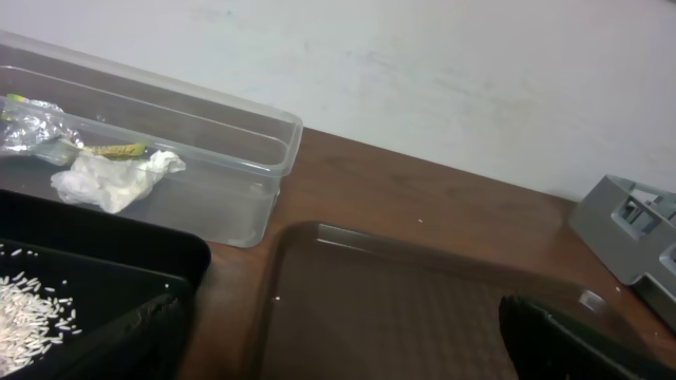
### What's the z-distance of the point at x=58, y=96 from the camera? (in inches) Reply in plain English.
14.5 in or so.

### Relative to the camera, is the point at x=660, y=41 nearer than the point at x=68, y=149? Reply YES or NO.
NO

### What depth does the camera see the point at x=653, y=119 at? (in inches) Reply in plain English.
It's roughly 24.3 in from the lens.

